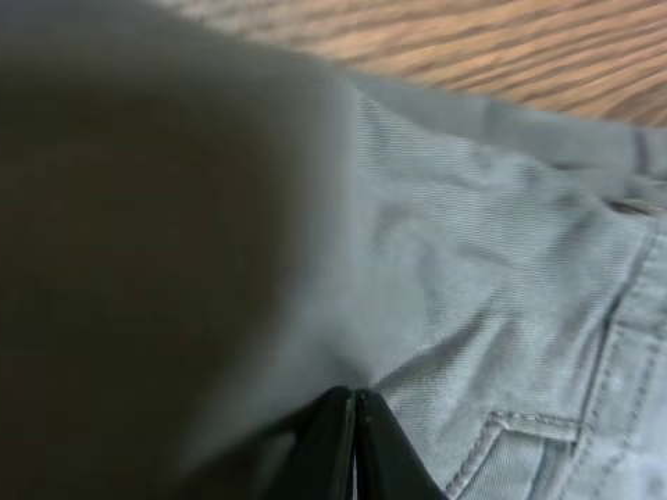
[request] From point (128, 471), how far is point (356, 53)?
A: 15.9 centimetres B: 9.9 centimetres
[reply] B: 9.9 centimetres
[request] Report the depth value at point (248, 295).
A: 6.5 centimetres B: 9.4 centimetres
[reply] B: 9.4 centimetres
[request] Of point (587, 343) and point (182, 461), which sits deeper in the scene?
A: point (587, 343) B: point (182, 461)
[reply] A: point (587, 343)
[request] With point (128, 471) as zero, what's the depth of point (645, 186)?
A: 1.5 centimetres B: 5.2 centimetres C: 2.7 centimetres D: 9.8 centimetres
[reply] B: 5.2 centimetres
